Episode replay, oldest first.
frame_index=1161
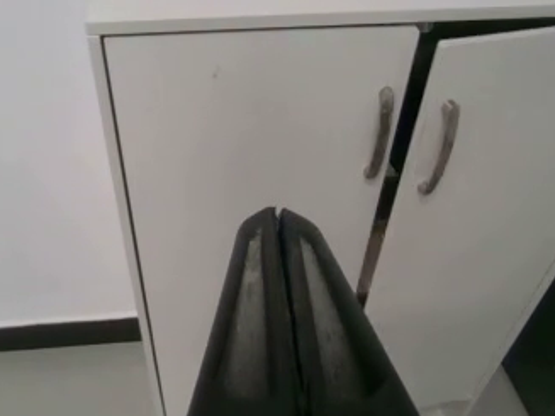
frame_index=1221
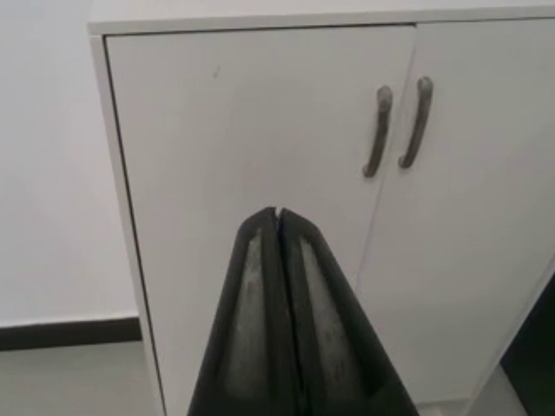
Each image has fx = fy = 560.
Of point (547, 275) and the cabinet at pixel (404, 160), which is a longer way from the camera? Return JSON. {"estimate": "point (547, 275)"}
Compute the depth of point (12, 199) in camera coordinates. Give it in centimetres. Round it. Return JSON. {"estimate_cm": 92}
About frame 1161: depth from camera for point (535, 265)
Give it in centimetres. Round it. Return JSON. {"estimate_cm": 78}
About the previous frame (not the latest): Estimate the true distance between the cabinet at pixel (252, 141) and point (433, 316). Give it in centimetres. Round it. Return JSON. {"estimate_cm": 43}
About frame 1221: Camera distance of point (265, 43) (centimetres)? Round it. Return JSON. {"estimate_cm": 49}
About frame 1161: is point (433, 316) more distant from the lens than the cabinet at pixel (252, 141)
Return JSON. {"estimate": true}
